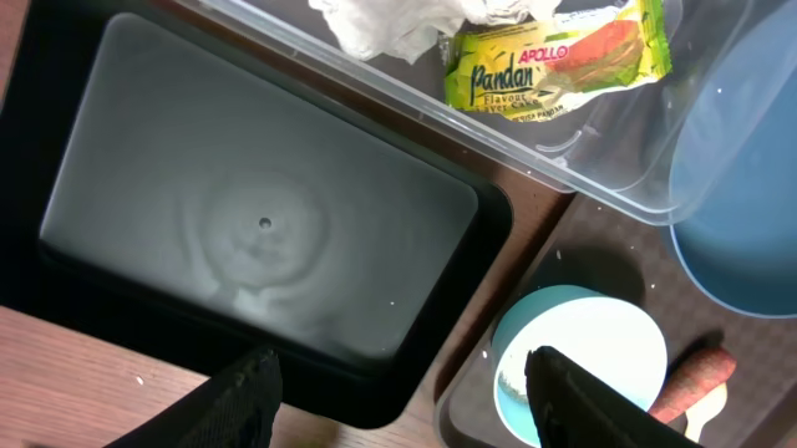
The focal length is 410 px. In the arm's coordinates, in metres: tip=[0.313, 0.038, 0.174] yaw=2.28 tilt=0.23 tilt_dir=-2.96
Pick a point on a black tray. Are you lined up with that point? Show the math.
Black tray: pixel (260, 237)
Spot straight below the gripper: (368, 206)
Gap right in the image ≈ -0.071 m
Gap up in the image ≈ -0.020 m
Image right, in the arm's axes = (cos(yaw), sin(yaw)) = (cos(2.28), sin(2.28)) = (-0.651, 0.759)
Image up, in the arm's axes = (-sin(yaw), cos(yaw)) = (-0.759, -0.651)
Move = gap right * image right + gap up * image up = -0.071 * (-0.651, 0.759) + (-0.020) * (-0.759, -0.651) = (0.061, -0.041) m
Goal = tip + move = (0.313, 0.038) + (0.061, -0.041) = (0.374, -0.003) m
Length of the move = sqrt(0.061^2 + (-0.041)^2) = 0.073 m
Lined up (within 0.02 m)? 0.073 >= 0.02, so no
